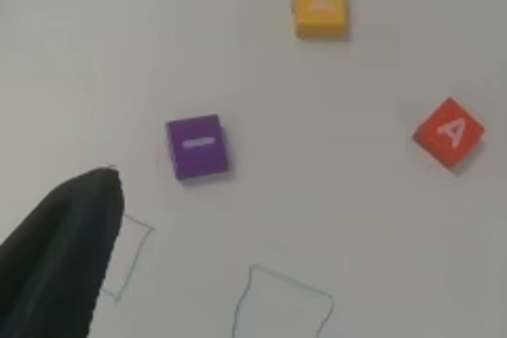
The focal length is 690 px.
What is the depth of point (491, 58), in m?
0.438
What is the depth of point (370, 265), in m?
0.396
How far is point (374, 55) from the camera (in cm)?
42.6
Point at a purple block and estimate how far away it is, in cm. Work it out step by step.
Pixel: (195, 138)
Edges: (192, 119), (202, 173)
Size in the image = √((202 − 192)² + (173 − 119)²) = 55 px
Real size ≈ 3.1 cm
Depth = focal length × real size ÷ size in the image = 690 × 3.1 ÷ 55 = 38.9 cm
